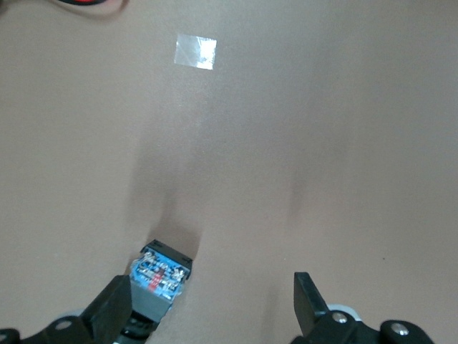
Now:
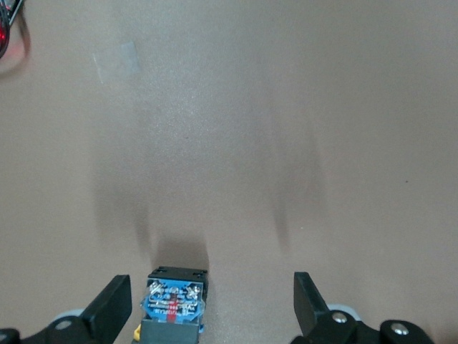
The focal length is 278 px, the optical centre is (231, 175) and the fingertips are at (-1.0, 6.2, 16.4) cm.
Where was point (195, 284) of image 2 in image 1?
[183, 269]
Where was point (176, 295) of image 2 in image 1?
[164, 271]
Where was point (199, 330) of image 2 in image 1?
[169, 307]
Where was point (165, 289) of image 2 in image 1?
[157, 262]
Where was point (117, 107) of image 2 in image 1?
[177, 89]
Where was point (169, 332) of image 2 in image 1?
[145, 298]
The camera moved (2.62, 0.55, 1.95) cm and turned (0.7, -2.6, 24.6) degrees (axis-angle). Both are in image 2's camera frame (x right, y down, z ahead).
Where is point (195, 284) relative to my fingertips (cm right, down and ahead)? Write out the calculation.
Same point in image 1: (183, 269)
Lens distortion: small
Corrected for the turn = (183, 269) rotated by (-0.7, 2.6, -24.6) degrees = (239, 281)
Parallax in x = 239 - 195 = 44 px
Pixels from centre = 239 - 231 = 8 px
Depth = (focal length * move right - pixels from centre * move ahead) / parallax = (278 * 2.62 - 8 * 1.95) / 44 = (728.36 - 15.6) / 44 = 712.76 / 44 = 16.2 cm
Right of the camera = (x - centre x) * depth / focal length = (195 - 231) * 16.2 / 278 = -2.1 cm
Down from the camera = (y - centre y) * depth / focal length = (284 - 175) * 16.2 / 278 = 6.4 cm
Offset = (right, down, depth) - fingertips = (-2.1, 6.4, 16.2) - (-1.0, 6.2, 16.4) = (-1.1, 0.2, -0.2) cm
Would closing now pinch that exact spot? yes
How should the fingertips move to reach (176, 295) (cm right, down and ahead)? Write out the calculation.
Same point in image 1: (164, 271)
Lens distortion: small
Corrected for the turn = (164, 271) rotated by (-0.7, 2.6, -24.6) degrees = (223, 291)
Parallax in x = 223 - 176 = 47 px
Pixels from centre = 223 - 231 = -8 px
Depth = (focal length * move right - pixels from centre * move ahead) / parallax = (278 * 2.62 - (-8) * 1.95) / 47 = (728.36 - (-15.6)) / 47 = 743.96 / 47 = 15.8 cm
Right of the camera = (x - centre x) * depth / focal length = (176 - 231) * 15.8 / 278 = -3.1 cm
Down from the camera = (y - centre y) * depth / focal length = (295 - 175) * 15.8 / 278 = 6.8 cm
Offset = (right, down, depth) - fingertips = (-3.1, 6.8, 15.8) - (-1.0, 6.2, 16.4) = (-2.1, 0.6, -0.6) cm
Would closing now pinch that exact spot? maybe
